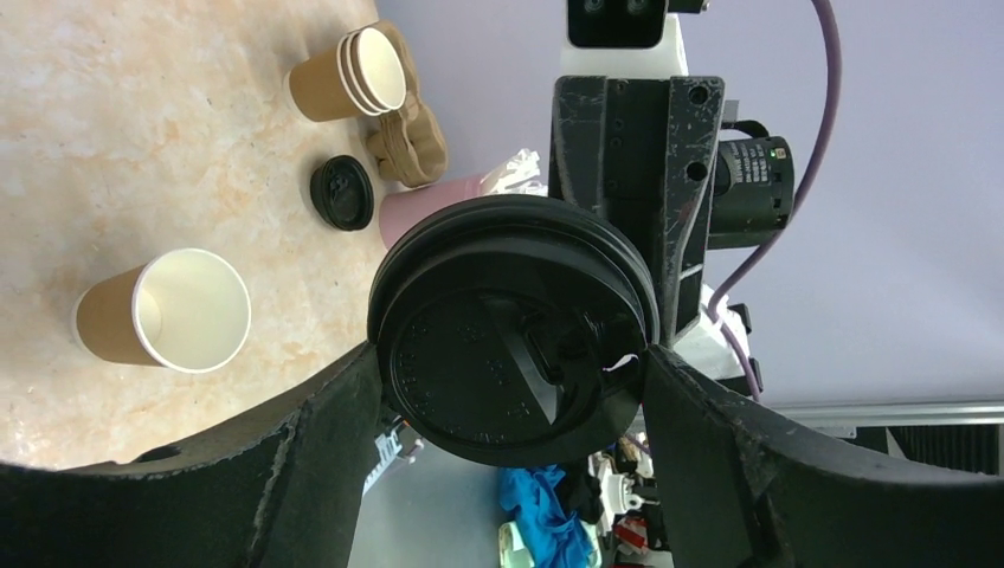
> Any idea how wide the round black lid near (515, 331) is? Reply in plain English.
The round black lid near (515, 331) has a width of 7.8 centimetres.
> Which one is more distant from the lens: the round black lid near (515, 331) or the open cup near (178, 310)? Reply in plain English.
Comparing the open cup near (178, 310) and the round black lid near (515, 331), the more distant object is the open cup.
